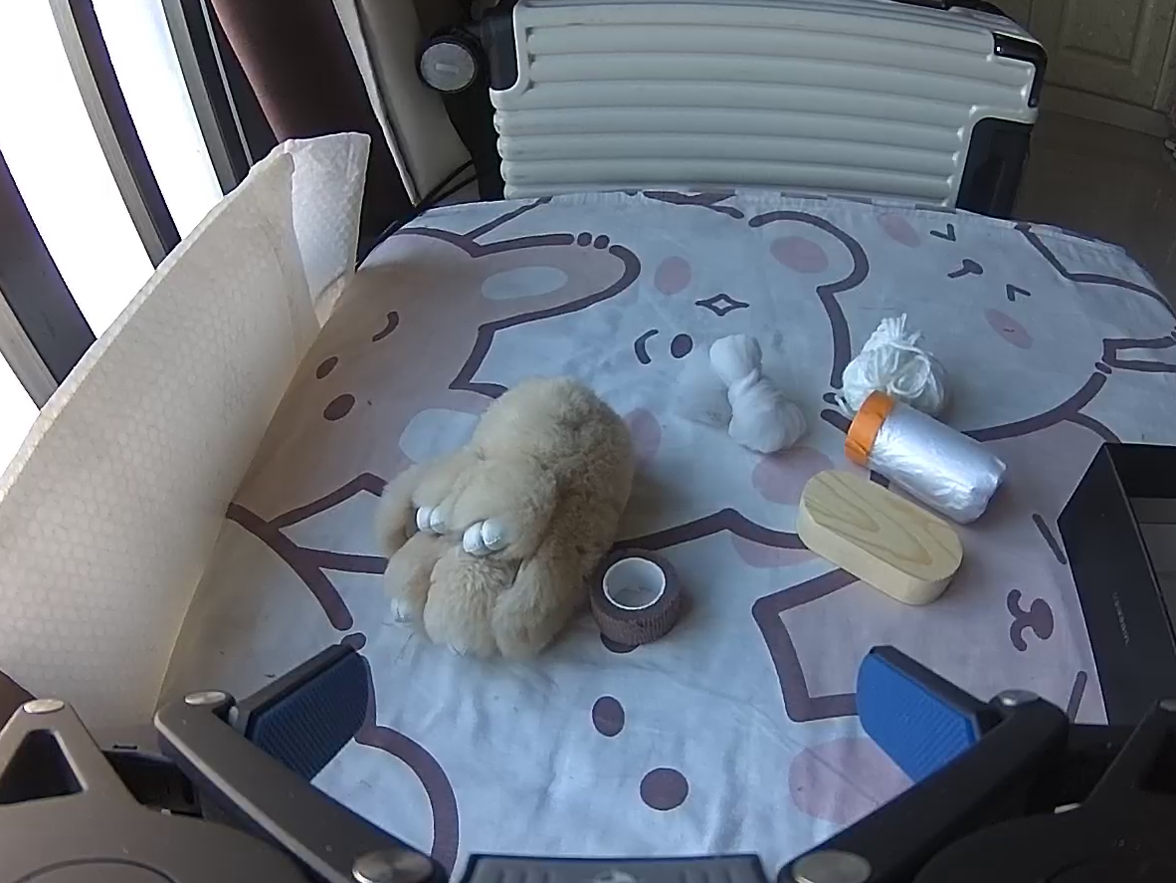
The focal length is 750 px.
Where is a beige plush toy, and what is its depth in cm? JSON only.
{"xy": [515, 511], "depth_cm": 33.0}
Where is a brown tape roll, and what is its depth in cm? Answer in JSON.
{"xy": [637, 600], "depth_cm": 36.5}
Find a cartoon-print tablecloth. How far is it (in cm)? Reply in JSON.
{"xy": [714, 282], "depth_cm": 54.2}
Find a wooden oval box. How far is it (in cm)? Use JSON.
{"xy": [879, 551], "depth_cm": 35.3}
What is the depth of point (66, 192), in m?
0.384
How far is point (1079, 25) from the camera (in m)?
0.969
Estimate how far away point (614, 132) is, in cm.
59.2
